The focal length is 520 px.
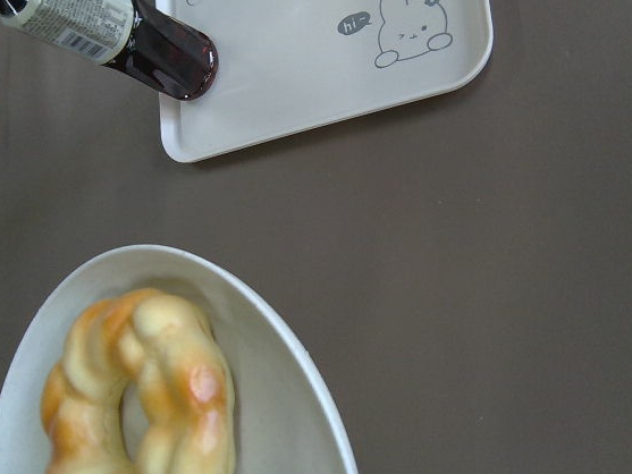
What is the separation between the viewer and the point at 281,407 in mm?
183

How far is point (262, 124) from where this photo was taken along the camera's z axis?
45.1 cm

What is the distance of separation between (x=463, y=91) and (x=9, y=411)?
33.2cm

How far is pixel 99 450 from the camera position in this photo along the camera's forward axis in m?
0.219

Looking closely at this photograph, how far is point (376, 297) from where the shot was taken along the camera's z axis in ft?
1.272

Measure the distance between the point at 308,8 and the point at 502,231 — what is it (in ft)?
0.806

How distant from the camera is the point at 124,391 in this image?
220 millimetres

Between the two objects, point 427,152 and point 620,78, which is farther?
point 427,152

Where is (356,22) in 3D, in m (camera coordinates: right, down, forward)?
(0.032, -0.170, 0.412)

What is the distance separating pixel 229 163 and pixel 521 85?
24.8cm

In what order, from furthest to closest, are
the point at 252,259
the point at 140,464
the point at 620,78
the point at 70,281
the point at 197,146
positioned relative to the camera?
the point at 197,146 → the point at 252,259 → the point at 620,78 → the point at 70,281 → the point at 140,464

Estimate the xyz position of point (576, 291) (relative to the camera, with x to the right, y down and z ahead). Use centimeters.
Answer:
(15.9, 3.4, 32.1)

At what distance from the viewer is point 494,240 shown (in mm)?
349

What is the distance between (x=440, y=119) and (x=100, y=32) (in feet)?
0.829

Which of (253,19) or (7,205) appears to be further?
(7,205)

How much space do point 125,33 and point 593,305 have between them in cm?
37.4

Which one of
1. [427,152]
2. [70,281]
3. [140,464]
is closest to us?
[140,464]

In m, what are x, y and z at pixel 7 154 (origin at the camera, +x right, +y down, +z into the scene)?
(-0.385, -0.103, 0.651)

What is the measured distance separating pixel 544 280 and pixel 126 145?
416 mm

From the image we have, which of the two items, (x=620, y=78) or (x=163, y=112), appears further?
(x=163, y=112)

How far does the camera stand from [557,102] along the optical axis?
335 mm

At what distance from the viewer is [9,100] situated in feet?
2.158

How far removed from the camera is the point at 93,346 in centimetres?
21.4
